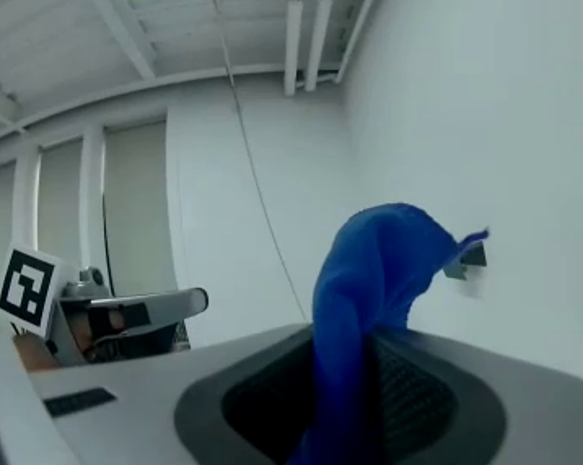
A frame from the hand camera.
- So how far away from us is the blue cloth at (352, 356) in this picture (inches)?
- 3.6 in.
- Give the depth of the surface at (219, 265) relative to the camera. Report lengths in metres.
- The surface at (219, 265) sits about 1.903 m away.
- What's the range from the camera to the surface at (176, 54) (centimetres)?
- Its depth is about 169.5 cm.
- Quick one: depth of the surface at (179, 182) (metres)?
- The depth is 1.925 m.
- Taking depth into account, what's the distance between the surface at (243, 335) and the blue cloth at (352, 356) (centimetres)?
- Roughly 197.6 cm in a straight line.
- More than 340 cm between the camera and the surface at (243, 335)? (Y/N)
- N.
